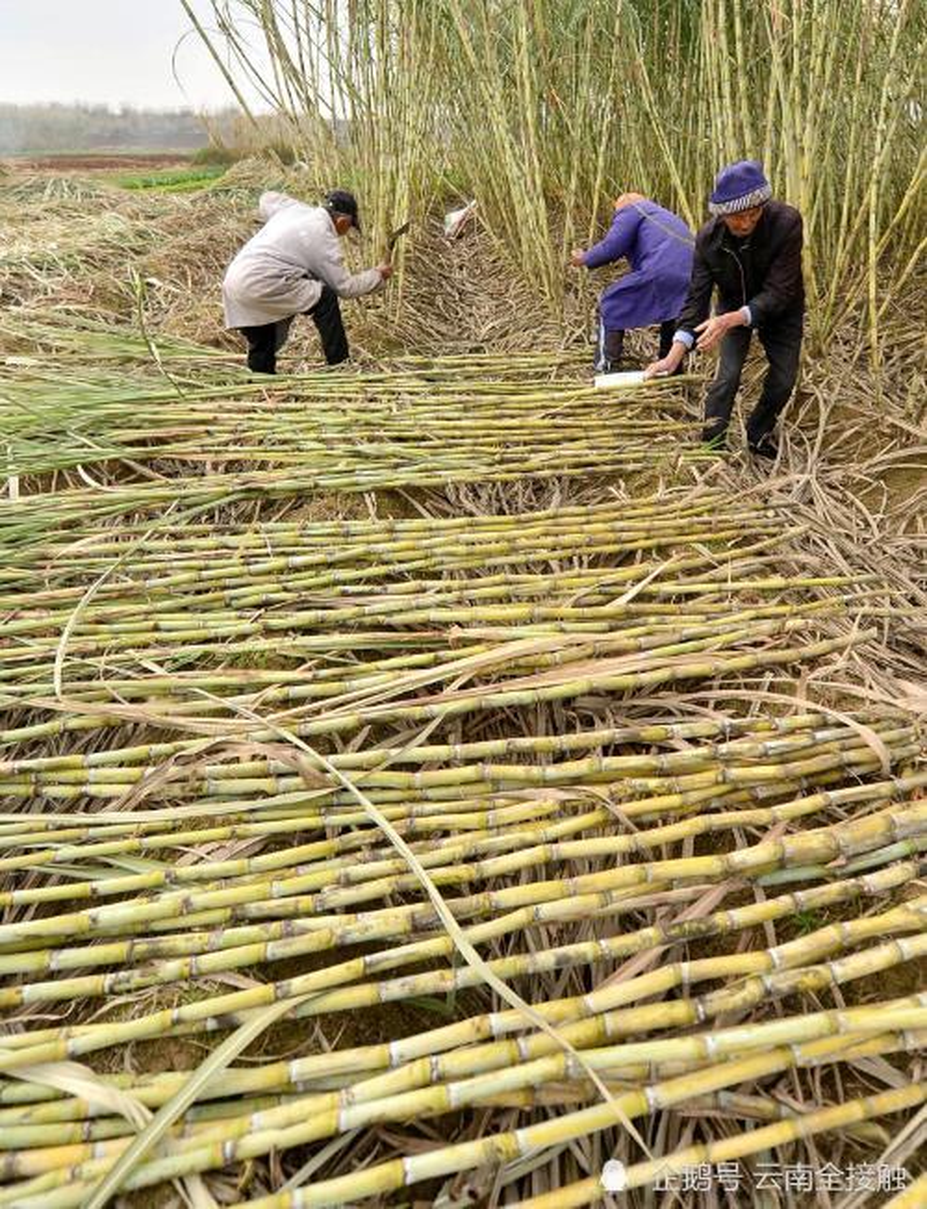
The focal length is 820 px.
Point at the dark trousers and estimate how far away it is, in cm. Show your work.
Position in the image: (772, 386)
Edges: (716, 440), (792, 316)
Span in pixels = sqrt((792 - 716)^2 + (440 - 316)^2) = 145 px
Actual span: about 73.3 cm
Depth = focal length * actual span / span in pixels = 820 * 73.3 / 145 = 414.5 cm
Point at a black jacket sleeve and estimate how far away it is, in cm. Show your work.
Position in the image: (781, 277)
Edges: (761, 325), (800, 216)
Span in pixels = sqrt((800 - 761)^2 + (325 - 216)^2) = 116 px
Actual span: about 55.7 cm
Depth = focal length * actual span / span in pixels = 820 * 55.7 / 116 = 393.7 cm
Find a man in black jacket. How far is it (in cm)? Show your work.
Position in the image: (746, 301)
Edges: (749, 160), (749, 445)
Span in pixels = 445 - 160 = 285 px
Actual span: about 139.6 cm
Depth = focal length * actual span / span in pixels = 820 * 139.6 / 285 = 401.7 cm
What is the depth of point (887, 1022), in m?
1.915
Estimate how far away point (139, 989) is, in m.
2.058
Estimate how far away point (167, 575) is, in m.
3.011
